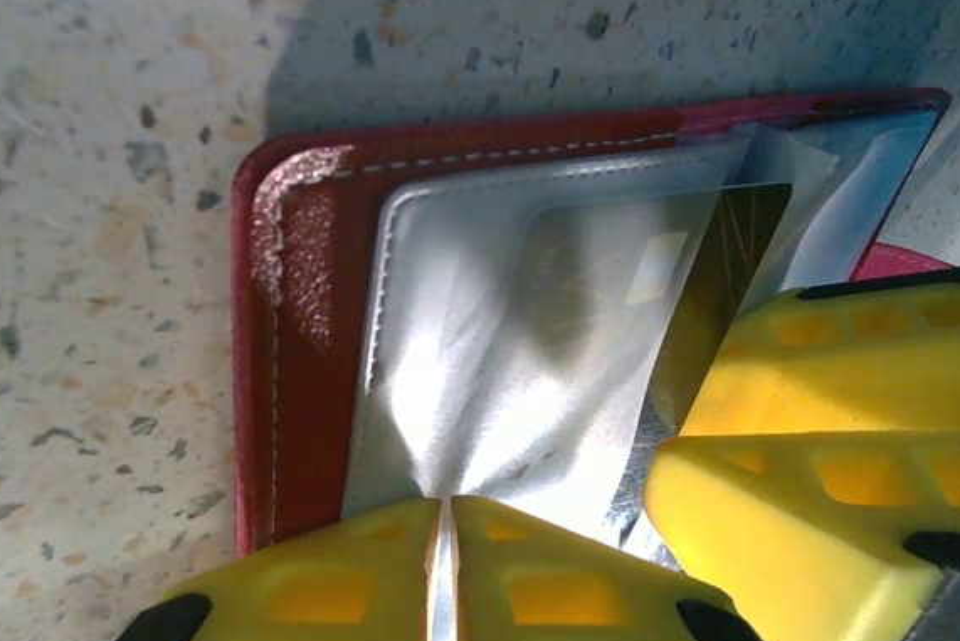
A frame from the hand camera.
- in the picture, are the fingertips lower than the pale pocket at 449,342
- yes
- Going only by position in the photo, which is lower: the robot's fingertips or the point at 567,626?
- the point at 567,626
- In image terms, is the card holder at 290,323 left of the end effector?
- yes
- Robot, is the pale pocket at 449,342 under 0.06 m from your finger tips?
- yes
